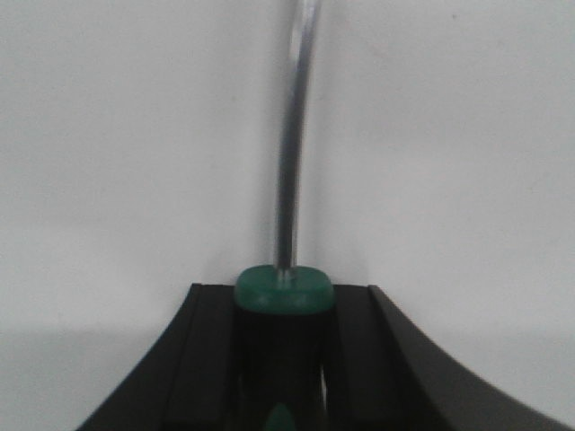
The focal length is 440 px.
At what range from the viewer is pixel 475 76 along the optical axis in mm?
119

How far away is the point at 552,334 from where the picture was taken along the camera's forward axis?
13.1cm

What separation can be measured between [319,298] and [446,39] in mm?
75

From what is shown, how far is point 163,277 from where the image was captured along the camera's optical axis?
4.95 inches

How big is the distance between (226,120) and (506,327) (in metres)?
0.099

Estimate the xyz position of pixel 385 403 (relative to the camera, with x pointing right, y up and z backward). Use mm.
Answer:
(17, -35, -79)

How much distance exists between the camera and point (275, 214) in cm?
11.7

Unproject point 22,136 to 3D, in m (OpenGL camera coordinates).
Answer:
(-0.070, 0.017, -0.119)

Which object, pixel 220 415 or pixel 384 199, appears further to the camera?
pixel 384 199

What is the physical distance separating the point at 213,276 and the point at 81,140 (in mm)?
51

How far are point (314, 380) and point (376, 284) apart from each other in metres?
0.034

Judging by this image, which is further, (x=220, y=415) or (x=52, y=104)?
(x=52, y=104)

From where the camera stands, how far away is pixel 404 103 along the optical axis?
0.393 ft

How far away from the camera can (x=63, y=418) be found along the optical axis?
0.432 ft

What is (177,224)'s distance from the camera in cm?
12.4

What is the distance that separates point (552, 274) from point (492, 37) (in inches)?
2.68

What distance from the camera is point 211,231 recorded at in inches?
4.88

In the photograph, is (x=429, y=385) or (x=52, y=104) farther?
(x=52, y=104)

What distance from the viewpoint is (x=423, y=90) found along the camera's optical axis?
0.392 ft

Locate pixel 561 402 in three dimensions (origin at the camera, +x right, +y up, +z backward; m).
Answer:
(0.081, -0.060, -0.134)
